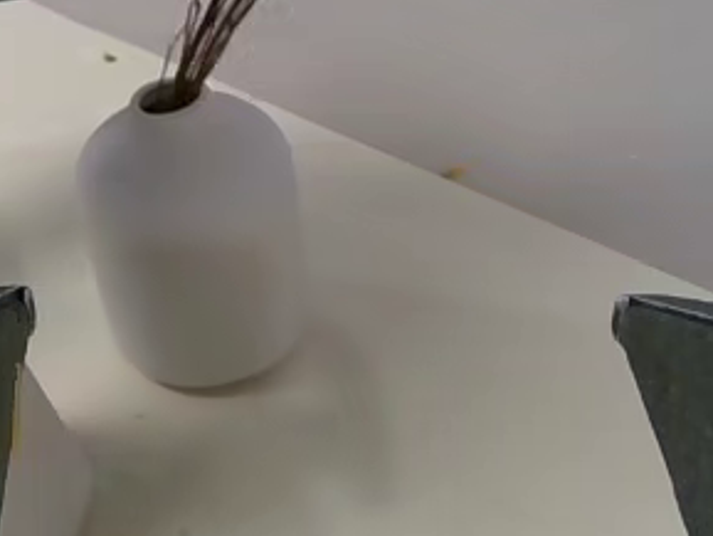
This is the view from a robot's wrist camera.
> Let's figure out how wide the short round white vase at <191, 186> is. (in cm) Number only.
6.6
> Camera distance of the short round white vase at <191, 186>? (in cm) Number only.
28.8
